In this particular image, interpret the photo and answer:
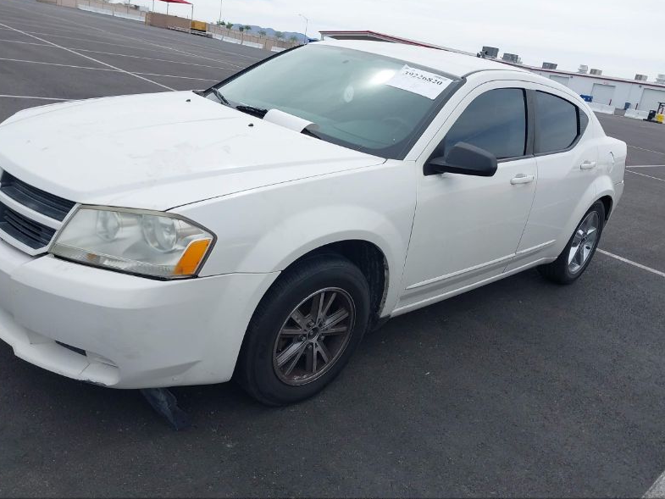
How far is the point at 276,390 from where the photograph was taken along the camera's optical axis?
112 inches

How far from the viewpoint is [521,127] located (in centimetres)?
395

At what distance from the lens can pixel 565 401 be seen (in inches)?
136

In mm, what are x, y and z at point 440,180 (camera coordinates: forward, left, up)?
(3212, -567, 364)

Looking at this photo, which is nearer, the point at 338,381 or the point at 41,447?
the point at 41,447

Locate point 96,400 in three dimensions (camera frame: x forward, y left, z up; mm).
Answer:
(2785, 1065, -682)

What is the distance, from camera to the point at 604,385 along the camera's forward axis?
3.68 meters

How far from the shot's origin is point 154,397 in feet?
8.78

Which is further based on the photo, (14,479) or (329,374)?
(329,374)

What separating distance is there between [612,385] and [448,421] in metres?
1.27

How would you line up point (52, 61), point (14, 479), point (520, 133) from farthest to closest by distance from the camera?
point (52, 61) → point (520, 133) → point (14, 479)

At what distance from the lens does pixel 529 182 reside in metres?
3.85

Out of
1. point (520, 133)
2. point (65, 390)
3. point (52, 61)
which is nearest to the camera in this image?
point (65, 390)

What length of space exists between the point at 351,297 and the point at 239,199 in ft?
2.77

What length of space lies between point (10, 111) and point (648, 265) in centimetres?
792

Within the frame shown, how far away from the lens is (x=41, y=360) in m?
2.40

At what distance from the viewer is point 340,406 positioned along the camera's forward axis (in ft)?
9.99

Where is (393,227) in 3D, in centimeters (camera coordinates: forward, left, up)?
(299, -30, 11)

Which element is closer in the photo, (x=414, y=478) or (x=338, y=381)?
(x=414, y=478)

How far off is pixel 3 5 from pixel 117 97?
43.8m

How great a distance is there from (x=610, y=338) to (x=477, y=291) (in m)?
0.98

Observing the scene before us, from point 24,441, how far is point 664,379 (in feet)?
11.8

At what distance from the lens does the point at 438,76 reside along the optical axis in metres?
3.58
